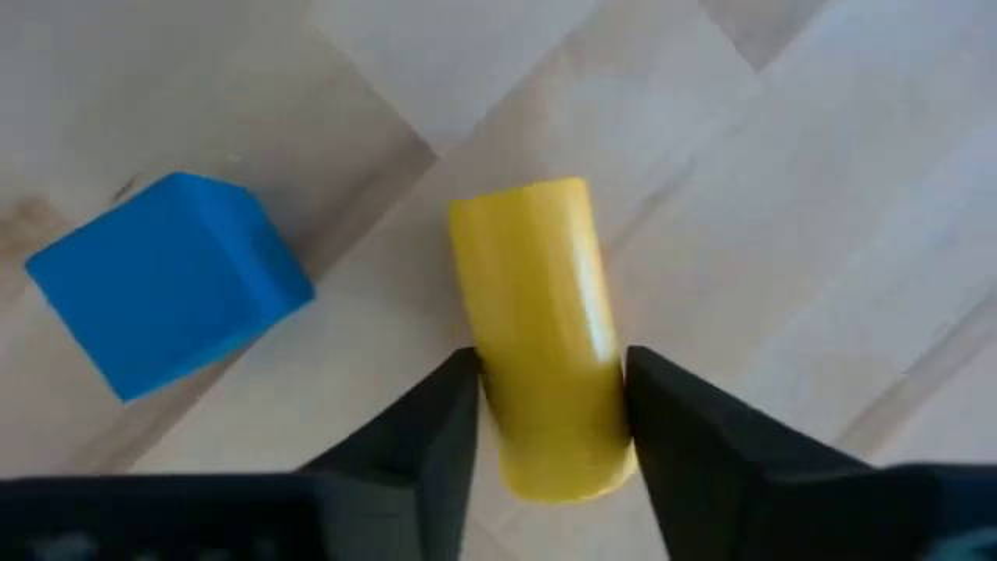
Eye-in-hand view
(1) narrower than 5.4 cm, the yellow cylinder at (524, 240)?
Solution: Yes.
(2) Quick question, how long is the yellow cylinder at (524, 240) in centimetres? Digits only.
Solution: 6.1
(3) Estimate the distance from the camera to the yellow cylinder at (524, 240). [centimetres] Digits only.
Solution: 9.6
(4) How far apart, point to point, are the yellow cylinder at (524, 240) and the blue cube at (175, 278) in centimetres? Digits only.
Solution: 6.1
